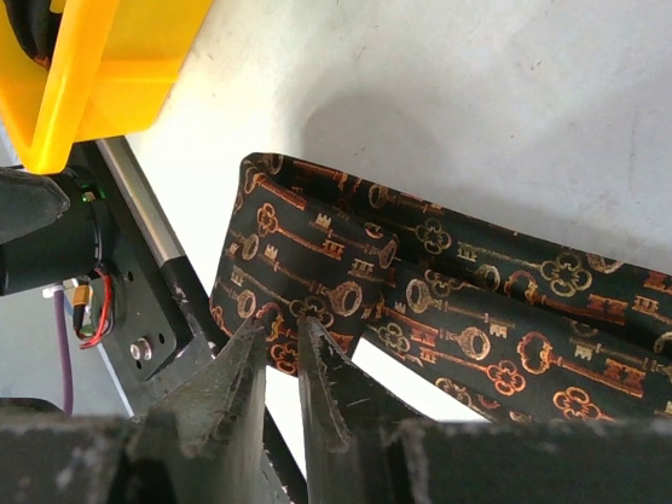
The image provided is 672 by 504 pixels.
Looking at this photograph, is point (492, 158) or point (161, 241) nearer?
point (492, 158)

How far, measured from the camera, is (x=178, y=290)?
26.7 cm

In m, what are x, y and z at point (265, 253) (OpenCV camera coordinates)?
(-0.021, 0.000, 0.153)

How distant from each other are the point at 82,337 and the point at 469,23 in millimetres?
290

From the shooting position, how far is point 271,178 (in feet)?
0.544

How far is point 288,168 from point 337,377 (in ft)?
0.321

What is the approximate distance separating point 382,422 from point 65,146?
187 mm

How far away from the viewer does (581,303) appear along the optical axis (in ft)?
0.451

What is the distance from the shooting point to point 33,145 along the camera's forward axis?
0.206 metres

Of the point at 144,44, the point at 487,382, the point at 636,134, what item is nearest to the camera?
the point at 636,134

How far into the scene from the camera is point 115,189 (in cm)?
28.4

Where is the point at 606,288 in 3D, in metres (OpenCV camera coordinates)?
(0.065, 0.009, 0.133)

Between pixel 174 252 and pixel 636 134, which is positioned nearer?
pixel 636 134

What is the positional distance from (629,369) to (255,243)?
3.99 inches

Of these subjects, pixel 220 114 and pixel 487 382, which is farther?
pixel 220 114

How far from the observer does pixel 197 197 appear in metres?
0.244

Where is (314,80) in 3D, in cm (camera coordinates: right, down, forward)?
(-0.8, -6.0, 18.4)

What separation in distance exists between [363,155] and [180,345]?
6.02 inches

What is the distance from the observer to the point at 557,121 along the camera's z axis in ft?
0.453

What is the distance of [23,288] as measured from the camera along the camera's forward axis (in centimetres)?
26.5

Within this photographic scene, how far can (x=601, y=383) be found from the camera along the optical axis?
131mm

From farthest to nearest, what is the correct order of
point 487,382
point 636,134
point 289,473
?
point 289,473 → point 487,382 → point 636,134

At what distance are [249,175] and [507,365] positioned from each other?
0.305ft
